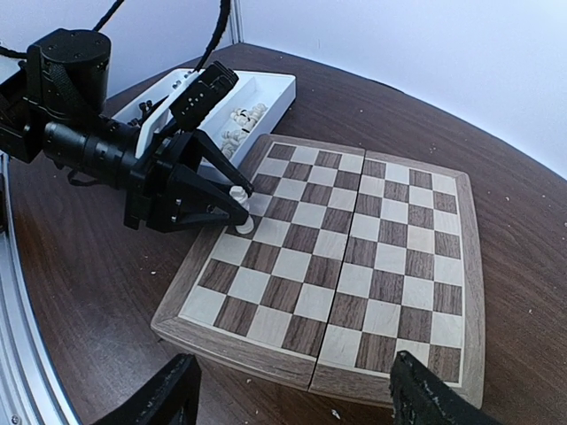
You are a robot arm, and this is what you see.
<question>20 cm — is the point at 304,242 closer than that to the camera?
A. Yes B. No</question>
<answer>B</answer>
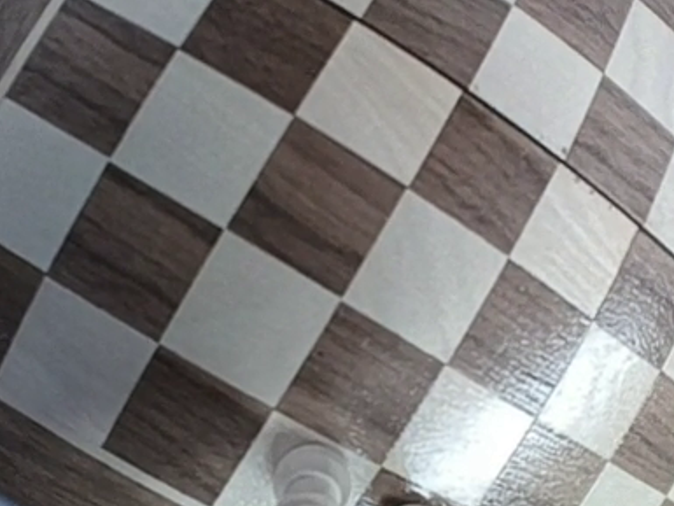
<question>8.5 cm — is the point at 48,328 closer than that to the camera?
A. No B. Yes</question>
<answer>A</answer>
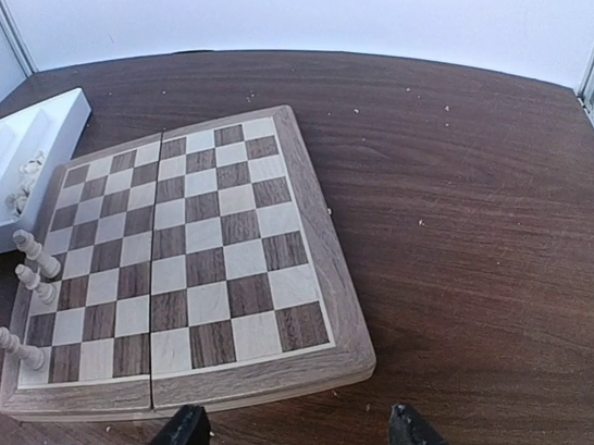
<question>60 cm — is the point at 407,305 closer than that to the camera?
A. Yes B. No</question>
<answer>A</answer>
